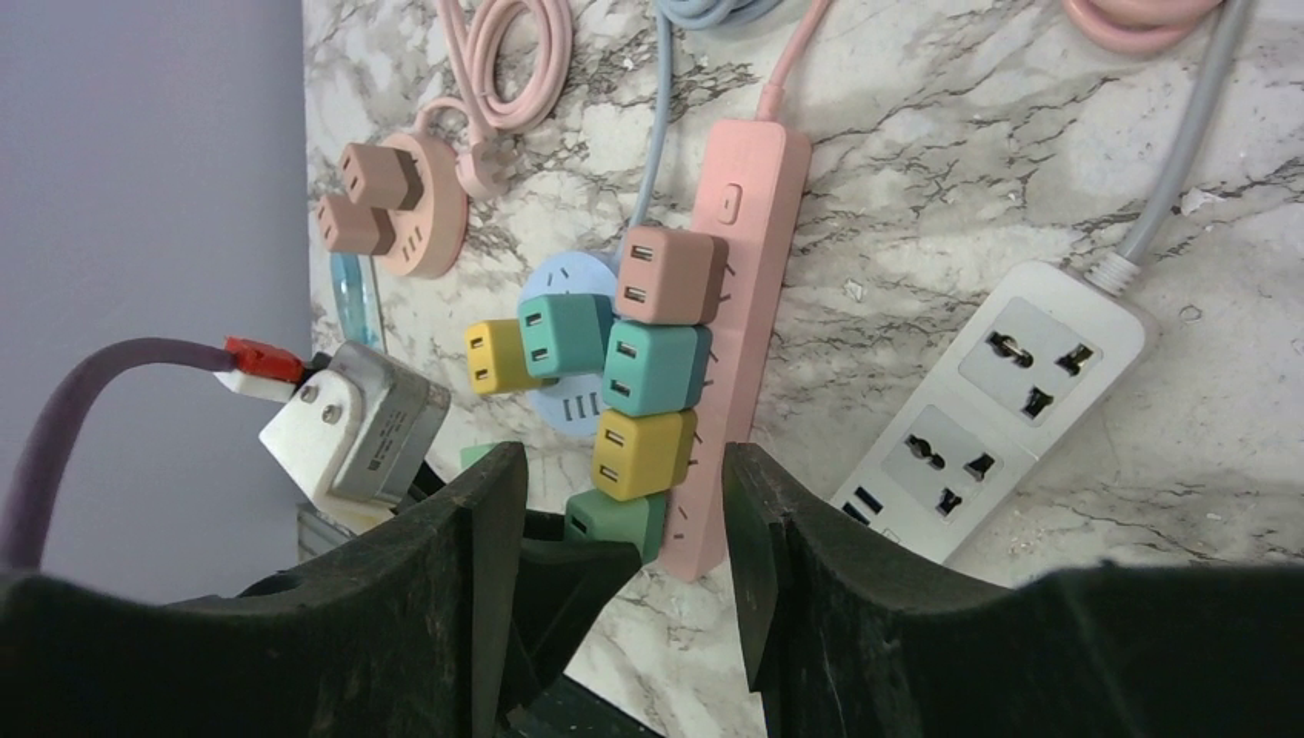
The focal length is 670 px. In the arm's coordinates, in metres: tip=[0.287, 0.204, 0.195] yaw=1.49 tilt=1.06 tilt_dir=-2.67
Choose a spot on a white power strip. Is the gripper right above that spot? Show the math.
White power strip: at (1052, 342)
Where the gripper would land: (899, 406)
Gap right in the picture ≈ 0.052 m
Gap up in the picture ≈ 0.024 m
Picture right, in the arm's axes = (cos(yaw), sin(yaw)) = (cos(1.49), sin(1.49)) = (0.081, 0.997)
Picture up, in the arm's axes = (-sin(yaw), cos(yaw)) = (-0.997, 0.081)
Move = gap right × picture right + gap up × picture up = 0.052 × (0.081, 0.997) + 0.024 × (-0.997, 0.081) = (-0.020, 0.054) m
Target = tip + move = (0.287, 0.204) + (-0.020, 0.054) = (0.267, 0.258) m
Distance to move = √((-0.020)² + 0.054²) = 0.058 m
Lined up (within 0.02 m)? 0.058 ≥ 0.02, so no
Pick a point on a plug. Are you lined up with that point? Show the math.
Plug: at (672, 265)
Where the gripper would land: (899, 406)
Gap right in the picture ≈ -0.083 m
Gap up in the picture ≈ 0.058 m
Picture right, in the arm's axes = (cos(yaw), sin(yaw)) = (cos(1.49), sin(1.49)) = (0.081, 0.997)
Picture up, in the arm's axes = (-sin(yaw), cos(yaw)) = (-0.997, 0.081)
Move = gap right × picture right + gap up × picture up = -0.083 × (0.081, 0.997) + 0.058 × (-0.997, 0.081) = (-0.065, -0.078) m
Target = tip + move = (0.287, 0.204) + (-0.065, -0.078) = (0.222, 0.126) m
Distance to move = √((-0.065)² + (-0.078)²) = 0.102 m
Lined up (within 0.02 m)? 0.102 ≥ 0.02, so no
